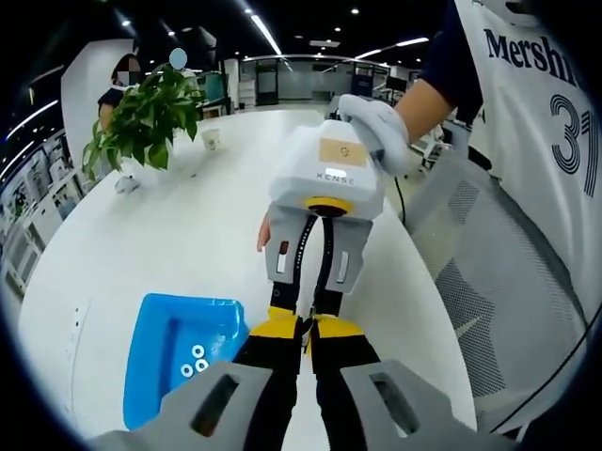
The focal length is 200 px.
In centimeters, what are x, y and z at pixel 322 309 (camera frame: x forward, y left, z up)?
(15.3, -1.5, -6.8)

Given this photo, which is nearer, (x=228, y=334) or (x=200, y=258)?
(x=228, y=334)

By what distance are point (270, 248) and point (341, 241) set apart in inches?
2.30

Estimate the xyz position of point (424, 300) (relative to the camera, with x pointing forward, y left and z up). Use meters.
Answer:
(0.218, -0.162, -0.099)

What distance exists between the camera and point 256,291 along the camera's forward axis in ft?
0.776

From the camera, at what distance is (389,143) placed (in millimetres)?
103

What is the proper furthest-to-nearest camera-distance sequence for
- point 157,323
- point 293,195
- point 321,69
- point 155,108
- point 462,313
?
point 321,69 → point 155,108 → point 462,313 → point 157,323 → point 293,195

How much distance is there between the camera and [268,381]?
0.048 meters

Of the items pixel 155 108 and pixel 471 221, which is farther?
pixel 155 108

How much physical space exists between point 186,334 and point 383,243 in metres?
0.308

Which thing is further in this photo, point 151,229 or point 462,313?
point 151,229

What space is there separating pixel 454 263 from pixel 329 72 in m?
6.548

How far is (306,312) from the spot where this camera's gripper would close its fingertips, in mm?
109

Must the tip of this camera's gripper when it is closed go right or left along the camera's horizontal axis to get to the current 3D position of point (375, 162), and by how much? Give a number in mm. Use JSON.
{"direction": "right", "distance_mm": 40}

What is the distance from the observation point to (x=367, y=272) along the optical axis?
10.23 inches

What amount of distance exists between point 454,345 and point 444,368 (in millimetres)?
36

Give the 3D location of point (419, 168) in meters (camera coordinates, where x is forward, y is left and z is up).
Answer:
(2.329, -1.588, 0.800)

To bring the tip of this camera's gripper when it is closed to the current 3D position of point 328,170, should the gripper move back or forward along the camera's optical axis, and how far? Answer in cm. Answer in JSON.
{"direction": "back", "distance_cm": 1.8}

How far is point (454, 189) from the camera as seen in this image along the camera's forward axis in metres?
0.252

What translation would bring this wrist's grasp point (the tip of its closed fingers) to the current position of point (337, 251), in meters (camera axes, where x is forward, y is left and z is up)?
(0.042, -0.023, 0.039)

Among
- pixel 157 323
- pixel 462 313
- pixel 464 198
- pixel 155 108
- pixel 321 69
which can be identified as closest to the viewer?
pixel 157 323

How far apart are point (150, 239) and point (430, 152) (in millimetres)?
2310

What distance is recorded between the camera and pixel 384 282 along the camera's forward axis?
246 mm

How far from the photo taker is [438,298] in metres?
0.217

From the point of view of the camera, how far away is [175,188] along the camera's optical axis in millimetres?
444

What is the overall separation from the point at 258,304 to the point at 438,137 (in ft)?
7.866

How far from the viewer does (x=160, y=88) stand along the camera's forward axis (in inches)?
12.36
